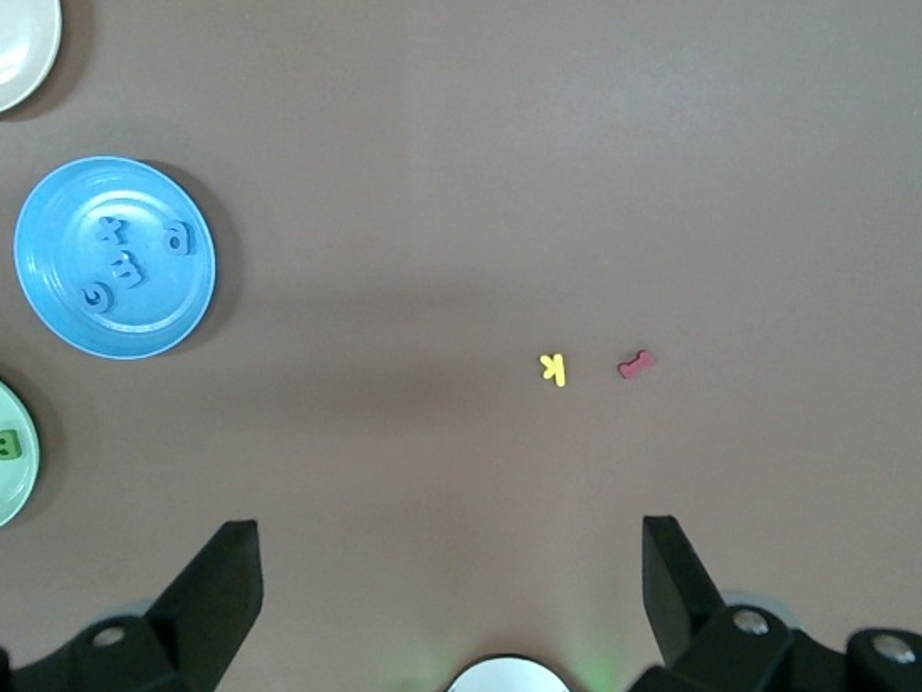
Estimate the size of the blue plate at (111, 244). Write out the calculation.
Actual span ≈ 19.7 cm
Opposite edges: (40, 183), (188, 331)
Span in pixels = √((188 − 40)² + (331 − 183)²) = 209 px
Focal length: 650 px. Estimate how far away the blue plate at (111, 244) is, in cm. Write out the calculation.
Distance from the camera = focal length × actual span ÷ span in pixels = 650 × 19.7 ÷ 209 = 61.3 cm
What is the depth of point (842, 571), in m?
0.680
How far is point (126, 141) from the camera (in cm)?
63.0
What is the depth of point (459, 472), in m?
0.677
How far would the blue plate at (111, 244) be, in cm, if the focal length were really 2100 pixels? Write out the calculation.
Distance from the camera = focal length × actual span ÷ span in pixels = 2100 × 19.7 ÷ 209 = 197.9 cm
